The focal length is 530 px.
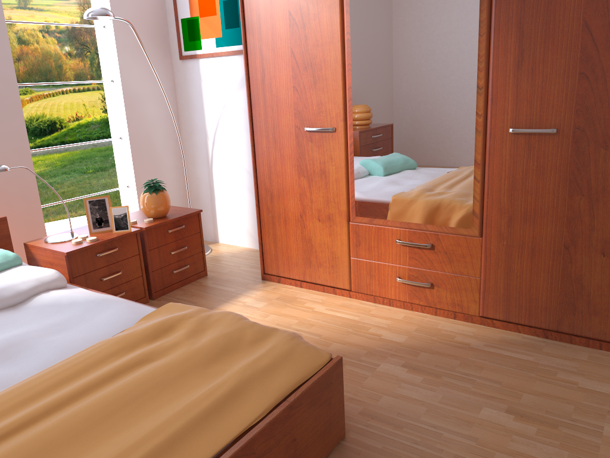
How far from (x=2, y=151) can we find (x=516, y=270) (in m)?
2.71

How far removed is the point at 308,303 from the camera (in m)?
2.82

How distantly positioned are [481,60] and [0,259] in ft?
7.41

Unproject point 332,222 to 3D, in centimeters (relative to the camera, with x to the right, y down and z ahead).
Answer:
(15, -4, 280)

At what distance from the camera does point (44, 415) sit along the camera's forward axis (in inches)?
55.0

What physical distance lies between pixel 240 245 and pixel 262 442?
257cm

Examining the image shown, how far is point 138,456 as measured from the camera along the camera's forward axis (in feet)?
4.02

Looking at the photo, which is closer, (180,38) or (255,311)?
(255,311)

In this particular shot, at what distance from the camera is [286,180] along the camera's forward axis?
114 inches

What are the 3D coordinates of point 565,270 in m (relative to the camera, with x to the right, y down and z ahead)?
(1.09, 0.17, 2.21)

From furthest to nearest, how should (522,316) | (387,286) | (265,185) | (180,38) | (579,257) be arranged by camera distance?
1. (180,38)
2. (265,185)
3. (387,286)
4. (522,316)
5. (579,257)

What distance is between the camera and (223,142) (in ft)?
12.2

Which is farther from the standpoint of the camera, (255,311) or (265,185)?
(265,185)

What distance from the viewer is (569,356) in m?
2.17

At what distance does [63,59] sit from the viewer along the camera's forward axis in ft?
16.1

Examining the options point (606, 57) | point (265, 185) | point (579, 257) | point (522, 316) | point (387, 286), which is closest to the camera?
point (606, 57)

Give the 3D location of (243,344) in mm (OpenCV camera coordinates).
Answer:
(-200, 377, 1730)

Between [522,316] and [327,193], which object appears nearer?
[522,316]

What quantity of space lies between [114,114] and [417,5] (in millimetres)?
2213

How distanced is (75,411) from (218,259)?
2.23 m

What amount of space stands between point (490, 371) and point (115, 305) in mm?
1526

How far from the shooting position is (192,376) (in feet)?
5.14

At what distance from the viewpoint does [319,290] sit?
2.97 m
